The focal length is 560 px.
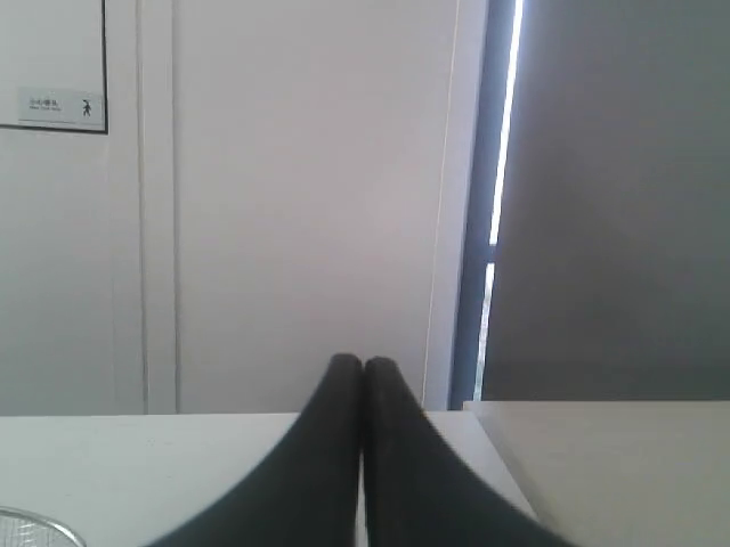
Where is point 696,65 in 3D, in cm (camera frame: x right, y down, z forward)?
(57.4, -31.8, 98.0)

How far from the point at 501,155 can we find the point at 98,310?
78.4 centimetres

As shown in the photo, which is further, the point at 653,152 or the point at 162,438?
the point at 653,152

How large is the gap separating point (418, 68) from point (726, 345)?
78.0 centimetres

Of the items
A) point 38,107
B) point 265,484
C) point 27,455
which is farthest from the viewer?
point 38,107

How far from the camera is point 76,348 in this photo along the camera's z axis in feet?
3.437

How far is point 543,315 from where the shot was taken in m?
1.066

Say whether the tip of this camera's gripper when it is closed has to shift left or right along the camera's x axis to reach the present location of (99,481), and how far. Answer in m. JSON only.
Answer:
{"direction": "left", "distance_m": 0.298}

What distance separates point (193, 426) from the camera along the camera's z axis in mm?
759

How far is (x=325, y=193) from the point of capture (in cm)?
102.6

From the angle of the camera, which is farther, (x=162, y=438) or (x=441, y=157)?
(x=441, y=157)

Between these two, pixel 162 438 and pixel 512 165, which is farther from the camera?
pixel 512 165

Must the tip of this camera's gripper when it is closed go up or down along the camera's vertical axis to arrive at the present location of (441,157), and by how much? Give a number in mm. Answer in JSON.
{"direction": "up", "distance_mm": 198}

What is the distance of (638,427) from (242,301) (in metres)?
0.678

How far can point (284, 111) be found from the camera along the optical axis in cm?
100.1

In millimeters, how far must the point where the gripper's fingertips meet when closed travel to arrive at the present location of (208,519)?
56

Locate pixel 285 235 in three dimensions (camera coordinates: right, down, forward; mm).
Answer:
(-144, -26, 1033)

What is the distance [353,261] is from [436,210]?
0.181 metres

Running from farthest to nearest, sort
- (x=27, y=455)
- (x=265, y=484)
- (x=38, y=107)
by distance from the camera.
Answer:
(x=38, y=107) > (x=27, y=455) > (x=265, y=484)

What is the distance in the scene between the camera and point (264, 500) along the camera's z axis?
0.069 m

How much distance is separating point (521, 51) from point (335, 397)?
3.260 feet

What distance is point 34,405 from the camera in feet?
3.501

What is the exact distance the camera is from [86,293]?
1032 millimetres

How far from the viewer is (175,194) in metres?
1.013

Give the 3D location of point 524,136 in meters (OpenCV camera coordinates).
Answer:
(0.285, -0.201, 1.002)

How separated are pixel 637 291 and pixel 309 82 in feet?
2.340

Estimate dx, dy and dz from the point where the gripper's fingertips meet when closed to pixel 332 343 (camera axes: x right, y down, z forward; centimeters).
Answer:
(-5.9, 14.7, 94.2)
